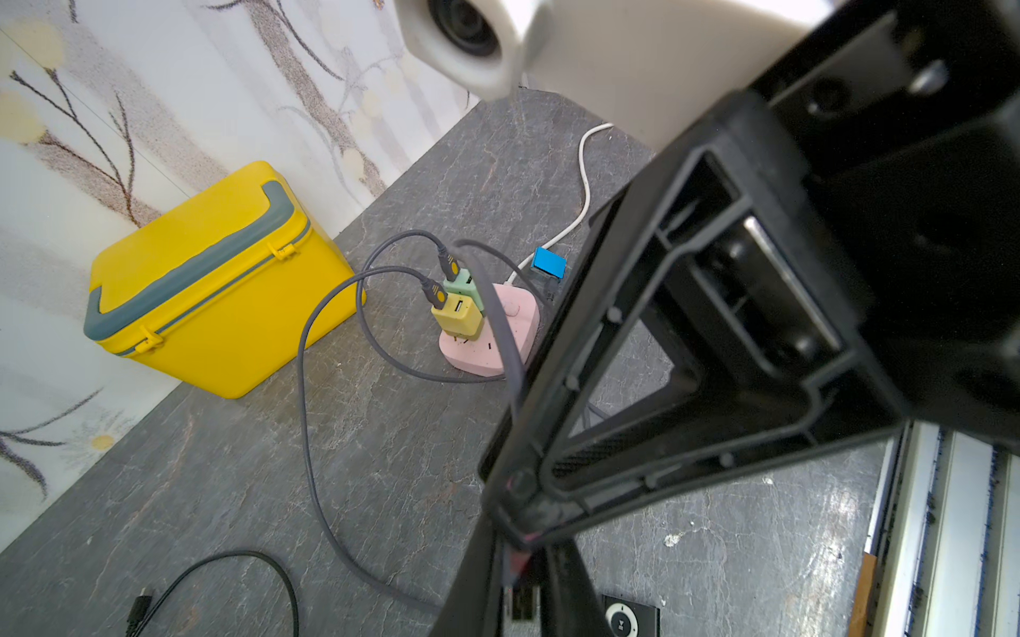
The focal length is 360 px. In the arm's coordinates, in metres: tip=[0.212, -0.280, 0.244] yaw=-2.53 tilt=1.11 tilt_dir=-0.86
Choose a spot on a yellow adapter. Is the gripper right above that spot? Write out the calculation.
Yellow adapter: pixel (458, 317)
Where the gripper would land: (519, 516)
Offset right in the picture ≈ -0.092 m
Offset up in the picture ≈ 0.188 m
Picture right, in the arm's axes = (cos(yaw), sin(yaw)) = (cos(-2.53), sin(-2.53)) = (-0.819, -0.574)
Picture up, in the arm's axes = (-sin(yaw), cos(yaw)) = (0.574, -0.819)
Move = offset right * picture right + offset up * picture up = -0.092 * (-0.819, -0.574) + 0.188 * (0.574, -0.819) = (0.183, -0.101) m
Goal = tip + move = (0.212, -0.280) + (0.183, -0.101) = (0.395, -0.381) m
Length of the move = sqrt(0.183^2 + (-0.101)^2) = 0.209 m
Lined up (within 0.02 m)? 0.209 >= 0.02, so no
